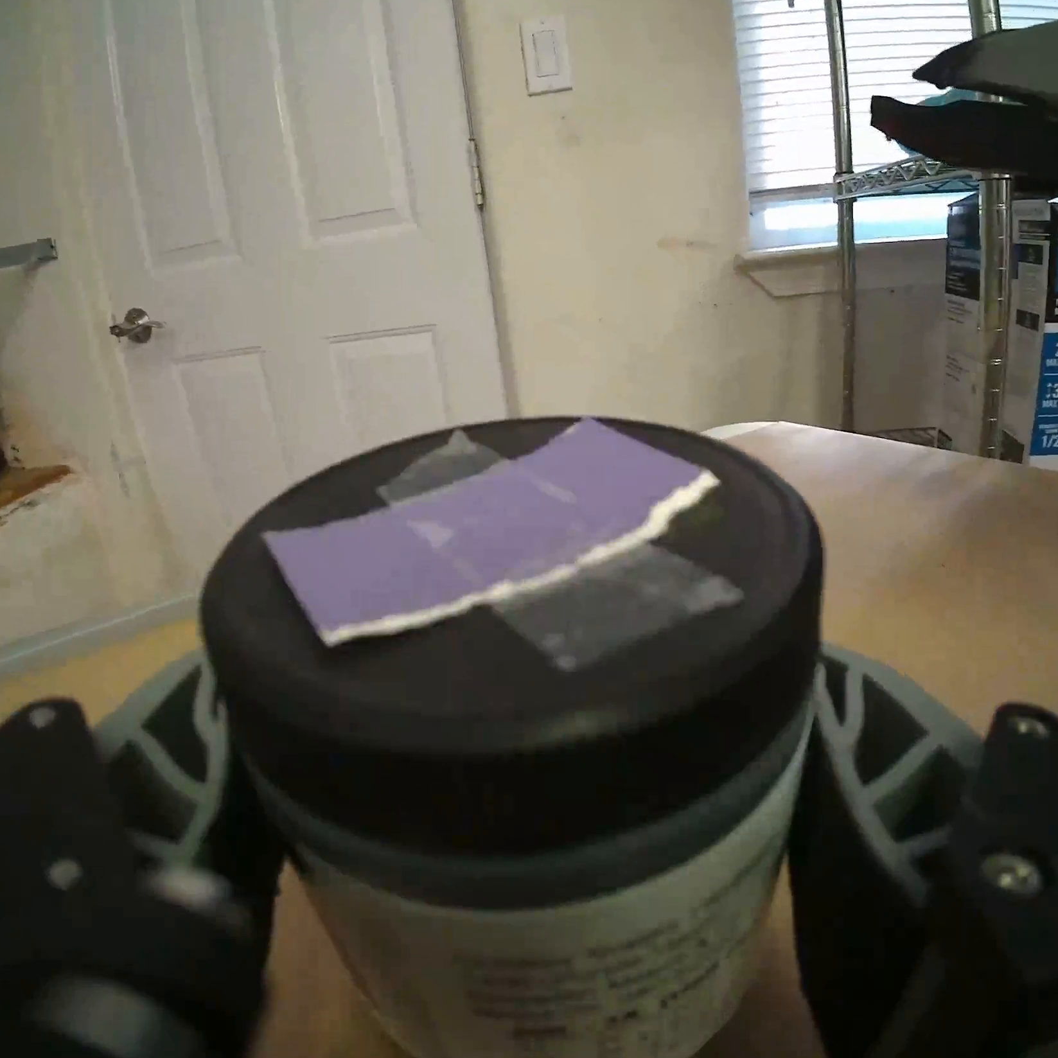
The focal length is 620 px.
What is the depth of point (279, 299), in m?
1.14
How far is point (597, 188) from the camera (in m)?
0.96
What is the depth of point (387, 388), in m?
1.16
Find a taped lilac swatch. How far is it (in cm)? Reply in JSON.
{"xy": [488, 558], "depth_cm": 6.6}
